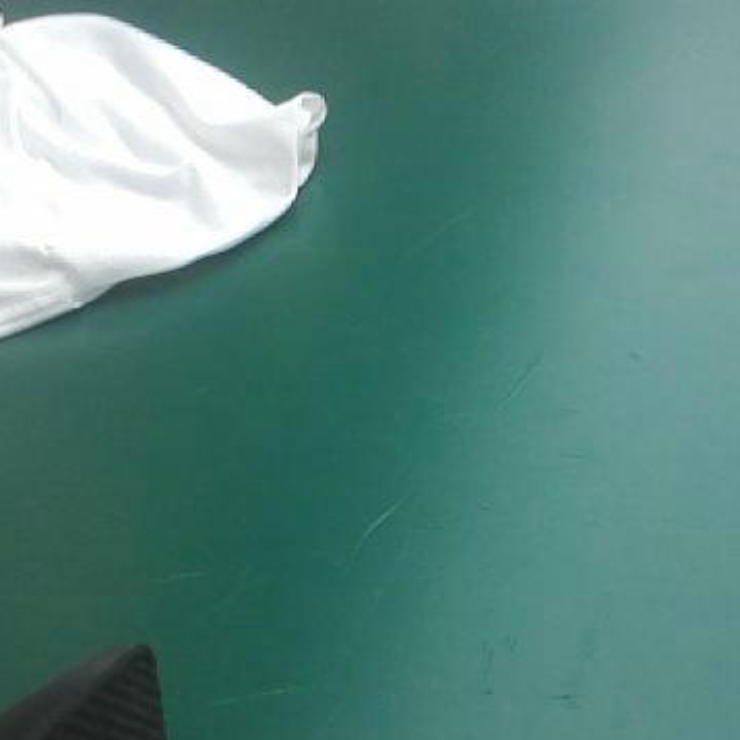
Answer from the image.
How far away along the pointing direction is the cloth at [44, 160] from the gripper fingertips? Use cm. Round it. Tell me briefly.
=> Still 34cm.
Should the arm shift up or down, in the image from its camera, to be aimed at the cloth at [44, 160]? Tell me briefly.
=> Should be up.
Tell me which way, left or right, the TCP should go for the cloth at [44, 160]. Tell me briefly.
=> Left for the cloth at [44, 160].
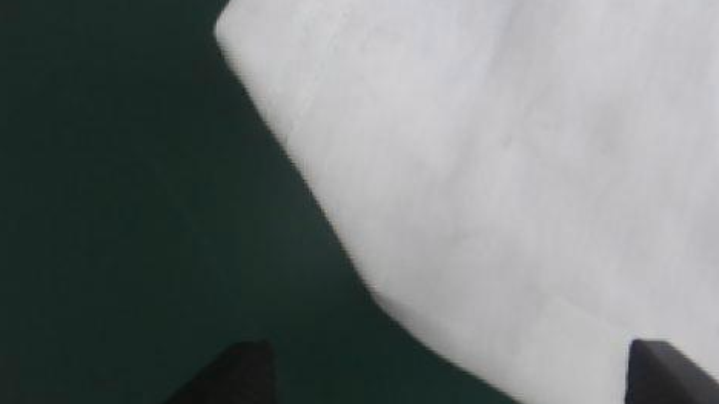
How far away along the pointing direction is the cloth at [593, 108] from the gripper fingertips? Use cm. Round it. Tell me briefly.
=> Still 6cm.
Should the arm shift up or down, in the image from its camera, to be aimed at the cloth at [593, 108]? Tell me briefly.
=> Should be up.
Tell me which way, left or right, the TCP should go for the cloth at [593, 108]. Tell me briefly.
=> Right for the cloth at [593, 108].
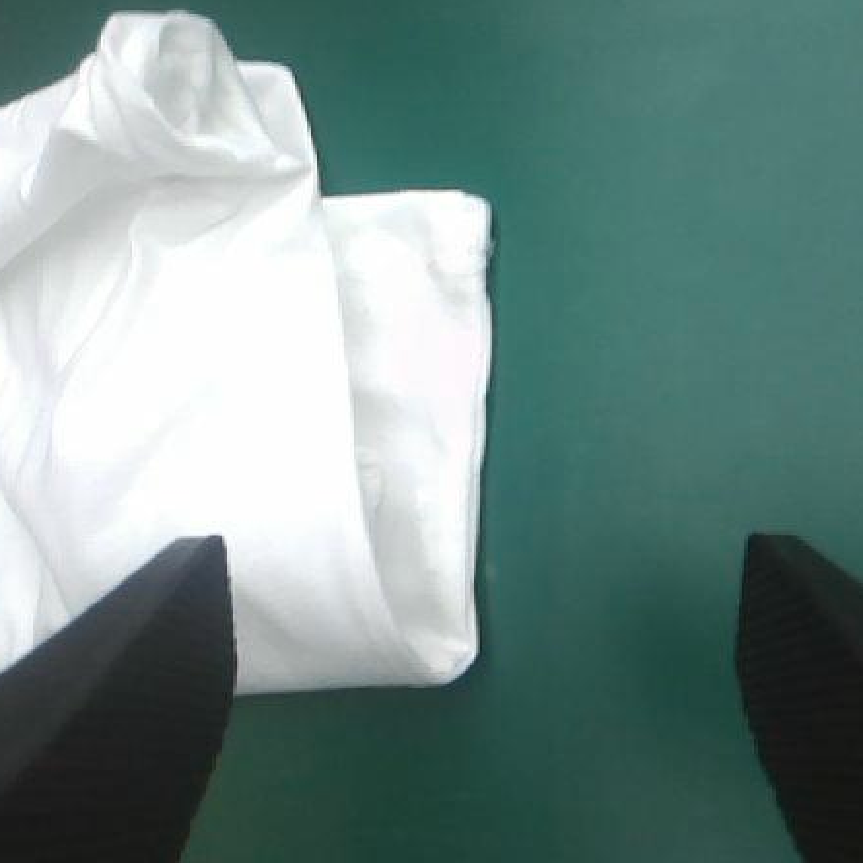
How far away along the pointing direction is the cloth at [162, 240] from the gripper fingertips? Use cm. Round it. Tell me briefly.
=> Still 20cm.
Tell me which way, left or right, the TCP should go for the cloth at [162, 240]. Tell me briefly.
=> Left for the cloth at [162, 240].
